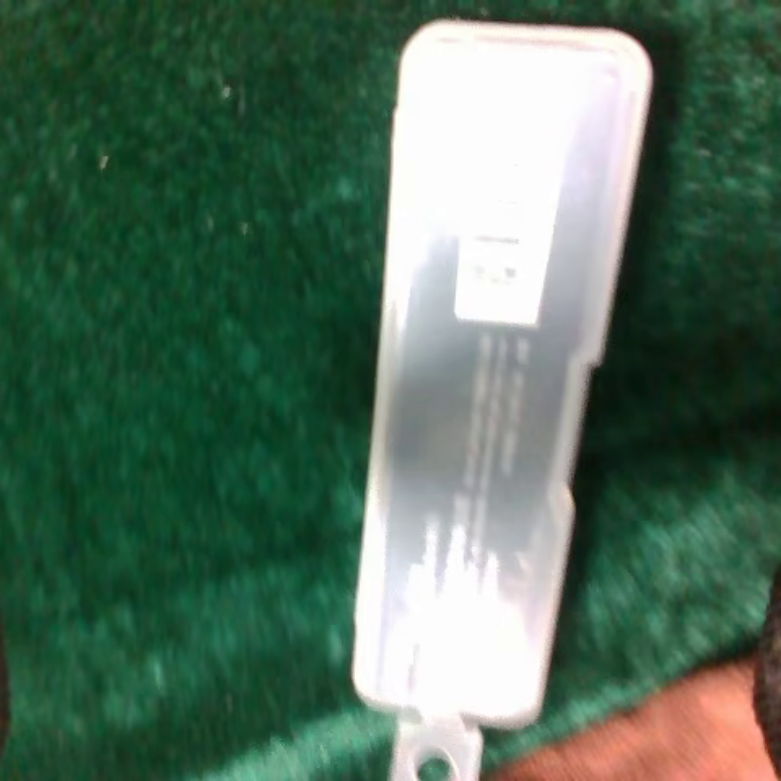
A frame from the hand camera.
Gripper pointing at the brown cloth at (x=633, y=742) with under 3 centimetres of offset from its axis? (Y/N)

N

How far does the plastic bar at (x=503, y=358) sit from the gripper fingertips?

5.8 centimetres

How far away along the pointing direction is the brown cloth at (x=633, y=742) from the gripper fingertips?

5.3 centimetres

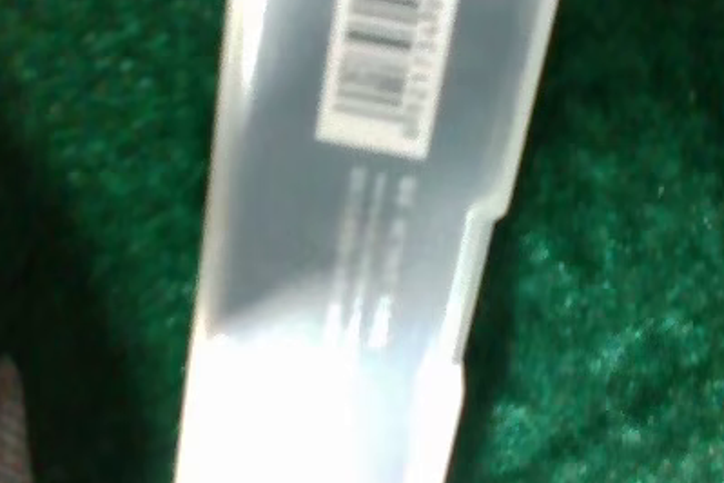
How far does the bar at (x=376, y=160) sit from the gripper fingertips?

3.1 centimetres

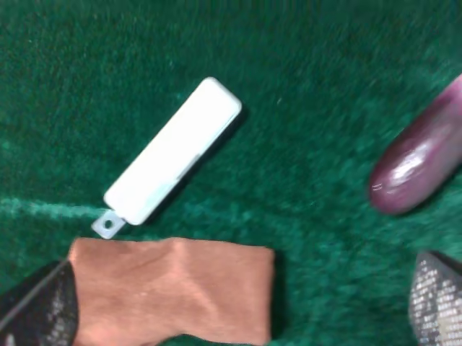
How far does the bar at (x=173, y=152) sit from the gripper fingertips?

22.3 centimetres

